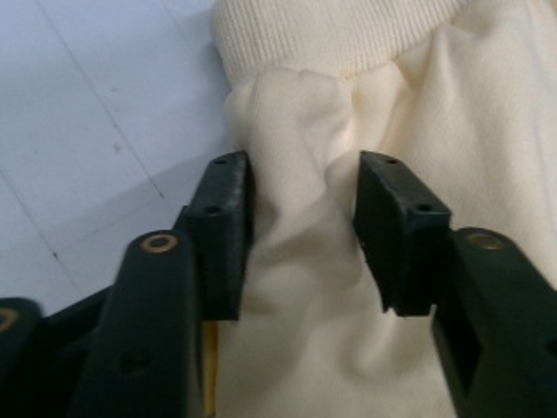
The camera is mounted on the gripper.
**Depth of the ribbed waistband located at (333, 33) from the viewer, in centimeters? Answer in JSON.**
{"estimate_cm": 12.0}

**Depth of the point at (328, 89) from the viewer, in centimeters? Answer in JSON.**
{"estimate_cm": 11.1}

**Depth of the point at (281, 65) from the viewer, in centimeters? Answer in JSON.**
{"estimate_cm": 11.3}

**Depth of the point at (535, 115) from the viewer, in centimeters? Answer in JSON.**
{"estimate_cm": 12.7}

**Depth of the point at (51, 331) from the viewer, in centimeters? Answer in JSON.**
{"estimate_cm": 6.3}

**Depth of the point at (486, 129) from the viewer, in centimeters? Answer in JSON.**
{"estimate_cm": 12.0}

